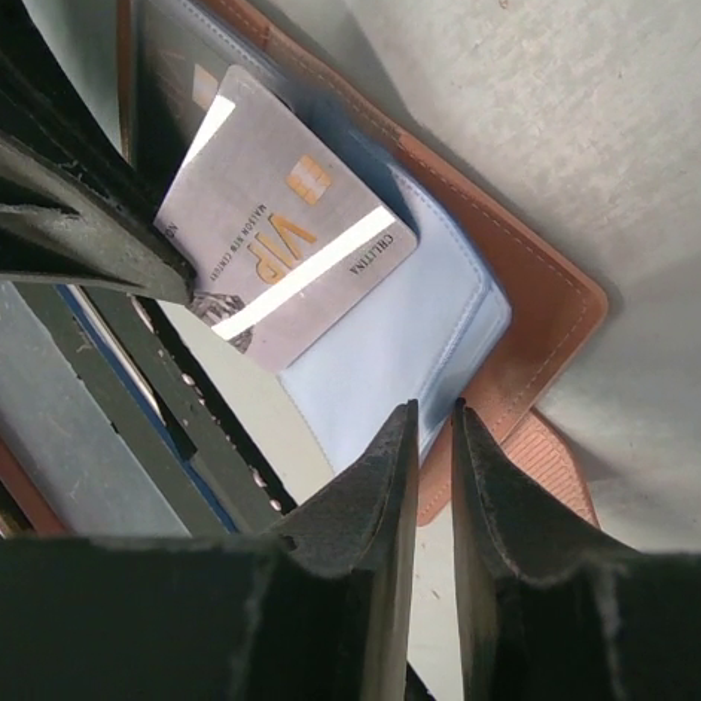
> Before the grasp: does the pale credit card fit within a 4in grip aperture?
Yep
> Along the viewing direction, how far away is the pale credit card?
About 6.3in
